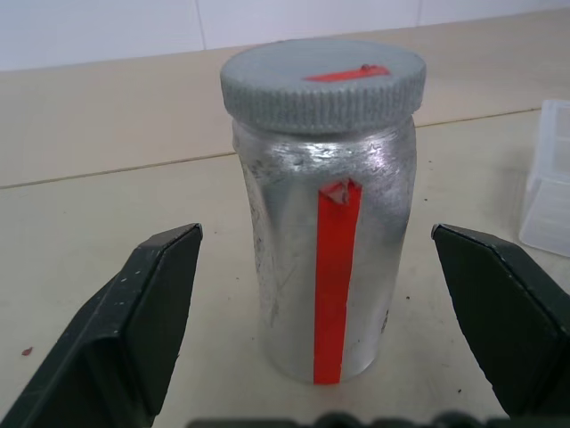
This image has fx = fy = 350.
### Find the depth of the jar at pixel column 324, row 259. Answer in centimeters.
I'd say 8.8 cm.

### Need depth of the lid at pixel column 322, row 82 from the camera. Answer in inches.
It's about 2.7 in away.

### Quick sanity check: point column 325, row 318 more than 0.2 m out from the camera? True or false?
false

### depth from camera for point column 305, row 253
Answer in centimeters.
Estimated at 8.8 cm.

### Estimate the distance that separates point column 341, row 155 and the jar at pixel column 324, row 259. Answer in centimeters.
approx 2.8 cm

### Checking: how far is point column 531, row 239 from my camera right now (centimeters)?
Approximately 17.3 cm.

